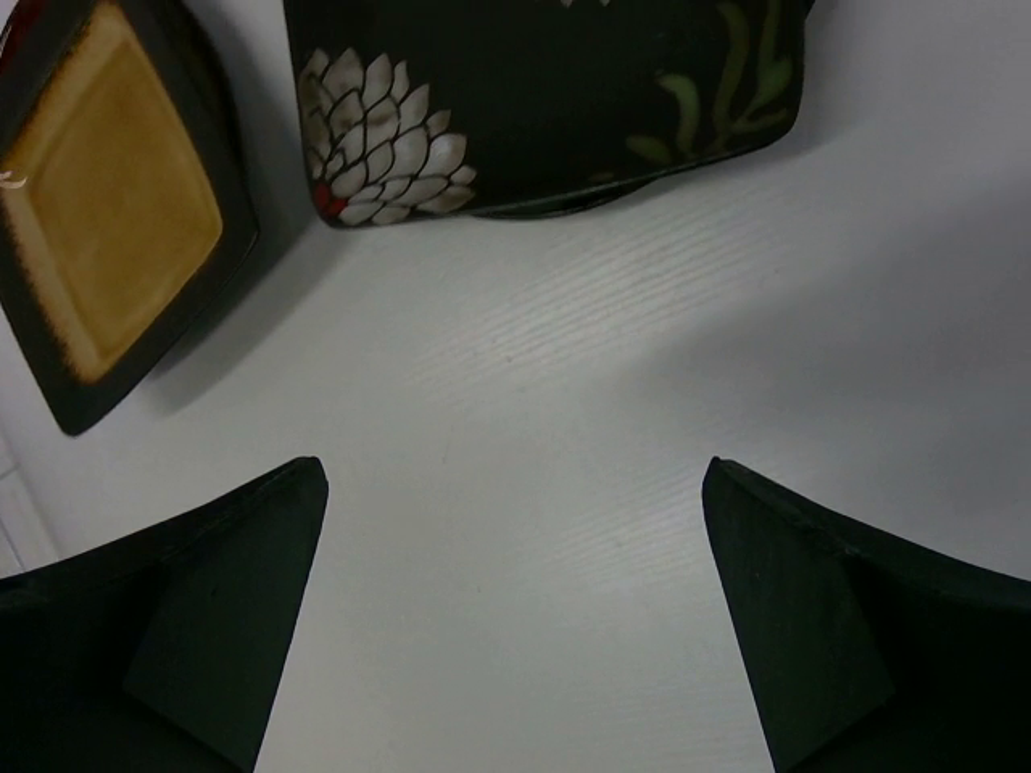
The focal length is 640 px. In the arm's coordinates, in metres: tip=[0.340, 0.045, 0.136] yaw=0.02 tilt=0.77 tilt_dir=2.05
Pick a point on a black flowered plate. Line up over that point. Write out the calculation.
Black flowered plate: pixel (548, 97)
Going straight down, the gripper lands at: (638, 379)
Offset right in the image ≈ -0.031 m
Offset up in the image ≈ 0.111 m
Image right, in the arm's axes = (cos(yaw), sin(yaw)) = (cos(0.02), sin(0.02)) = (1.000, 0.020)
Image up, in the arm's axes = (-sin(yaw), cos(yaw)) = (-0.020, 1.000)
Move = offset right · image right + offset up · image up = -0.031 · (1.000, 0.020) + 0.111 · (-0.020, 1.000) = (-0.033, 0.110) m
Goal = tip + move = (0.340, 0.045) + (-0.033, 0.110) = (0.307, 0.155) m
Length of the move = √((-0.033)² + 0.110²) = 0.115 m
Lined up already (within 0.02 m)? 0.115 ≥ 0.02, so no
